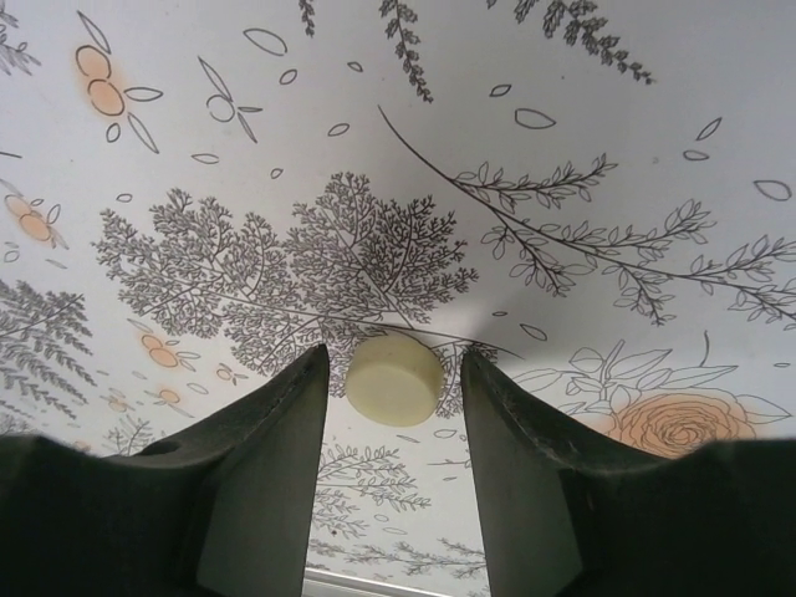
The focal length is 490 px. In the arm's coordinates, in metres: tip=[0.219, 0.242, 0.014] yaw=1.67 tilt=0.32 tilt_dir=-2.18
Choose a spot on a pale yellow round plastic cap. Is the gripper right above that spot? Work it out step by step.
Pale yellow round plastic cap: pixel (396, 376)
Spot straight below the gripper: (394, 359)
Gap right in the picture ≈ 0.003 m
Gap up in the picture ≈ 0.003 m
Picture right, in the arm's axes = (cos(yaw), sin(yaw)) = (cos(1.67), sin(1.67)) = (-0.099, 0.995)
Picture up, in the arm's axes = (-sin(yaw), cos(yaw)) = (-0.995, -0.099)
Move = gap right × picture right + gap up × picture up = 0.003 × (-0.099, 0.995) + 0.003 × (-0.995, -0.099) = (-0.003, 0.003) m
New position = tip + move = (0.219, 0.242) + (-0.003, 0.003) = (0.216, 0.245) m
Length of the move = √((-0.003)² + 0.003²) = 0.004 m
Lined up (within 0.02 m)? 0.004 < 0.02, so yes
